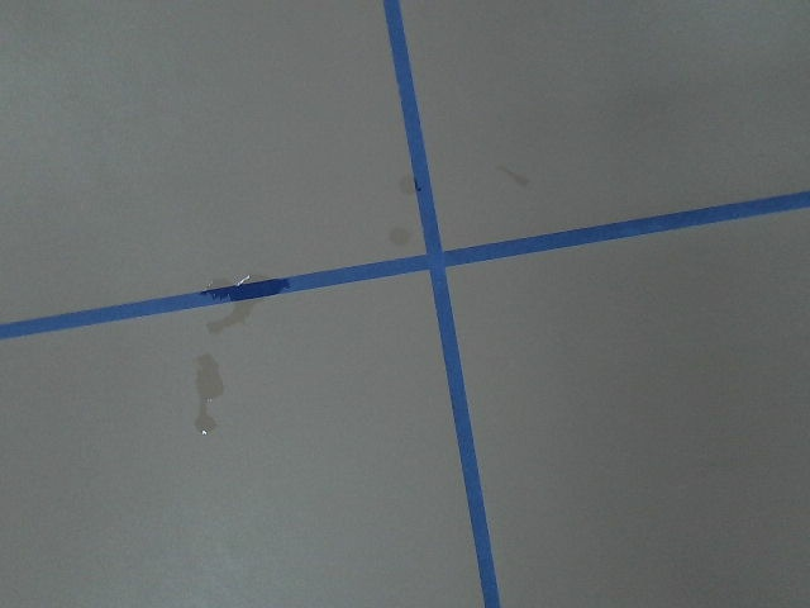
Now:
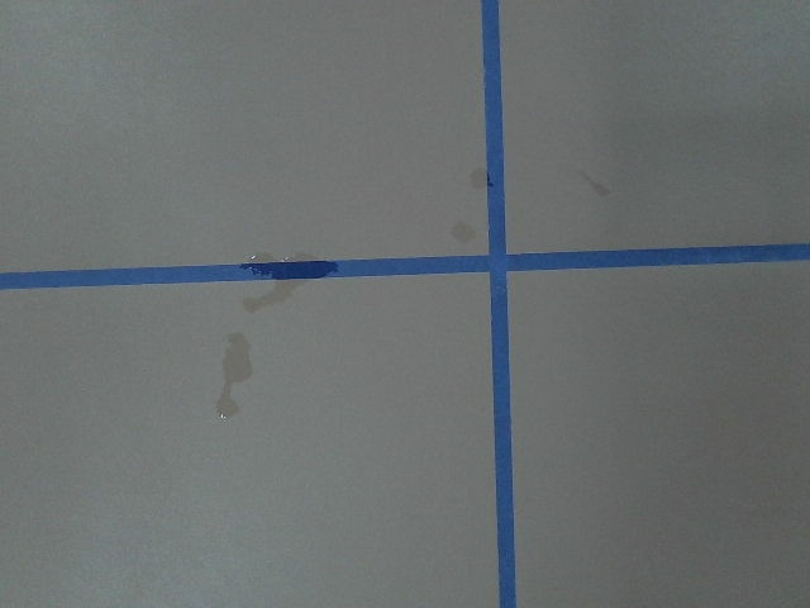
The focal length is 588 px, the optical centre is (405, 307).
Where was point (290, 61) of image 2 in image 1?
[221, 99]
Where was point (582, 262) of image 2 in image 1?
[513, 250]
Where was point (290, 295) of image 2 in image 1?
[249, 314]
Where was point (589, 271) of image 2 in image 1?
[520, 257]
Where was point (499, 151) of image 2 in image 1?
[423, 157]
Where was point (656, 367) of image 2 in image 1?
[594, 339]
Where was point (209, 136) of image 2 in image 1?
[156, 177]
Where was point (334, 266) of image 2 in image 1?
[286, 283]
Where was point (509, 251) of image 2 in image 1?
[445, 248]
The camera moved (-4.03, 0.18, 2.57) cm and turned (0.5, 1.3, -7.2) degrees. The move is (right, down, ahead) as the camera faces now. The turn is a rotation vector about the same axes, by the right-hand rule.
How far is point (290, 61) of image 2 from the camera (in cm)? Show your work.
In image 1: (221, 99)
Lens distortion: small
With the camera's turn undone = (221, 99) rotated by (-0.5, -1.3, 7.2) degrees = (234, 81)
Disparity in x = 234 - 290 = -56 px
Pixels from centre = 234 - 405 = -171 px
Depth = (focal length × move right - pixels from centre × move ahead) / disparity = (588 × (-4.03) - (-171) × 2.57) / (-56) = (-2369.64 - (-439.47)) / (-56) = -1930.17 / (-56) = 34.5 cm
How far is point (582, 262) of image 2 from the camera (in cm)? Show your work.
In image 1: (513, 250)
Lens distortion: small
With the camera's turn undone = (513, 250) rotated by (-0.5, -1.3, 7.2) degrees = (505, 268)
Disparity in x = 505 - 582 = -77 px
Pixels from centre = 505 - 405 = 100 px
Depth = (focal length × move right - pixels from centre × move ahead) / disparity = (588 × (-4.03) - 100 × 2.57) / (-77) = (-2369.64 - 257) / (-77) = -2626.64 / (-77) = 34.1 cm
